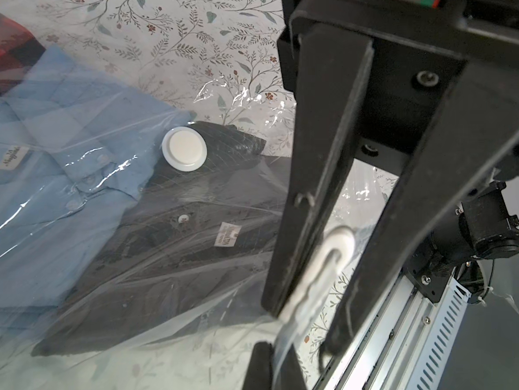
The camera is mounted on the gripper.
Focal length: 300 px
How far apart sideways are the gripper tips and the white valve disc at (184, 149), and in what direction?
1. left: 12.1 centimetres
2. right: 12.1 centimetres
1.
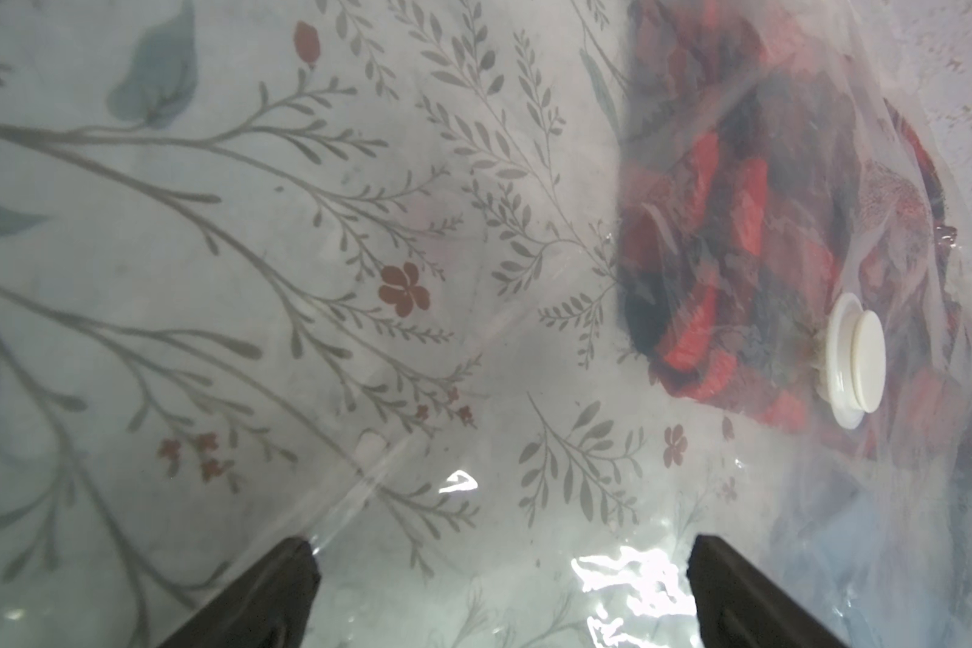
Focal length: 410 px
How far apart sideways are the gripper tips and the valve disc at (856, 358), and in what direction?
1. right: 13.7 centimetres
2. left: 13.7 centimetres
1.
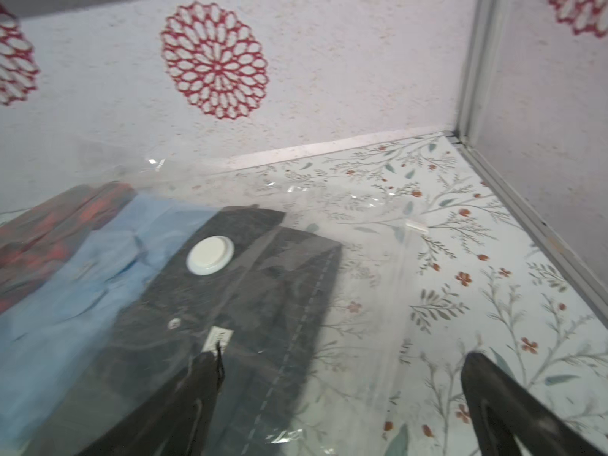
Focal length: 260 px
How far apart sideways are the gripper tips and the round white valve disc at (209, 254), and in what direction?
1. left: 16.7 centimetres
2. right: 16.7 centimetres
1.
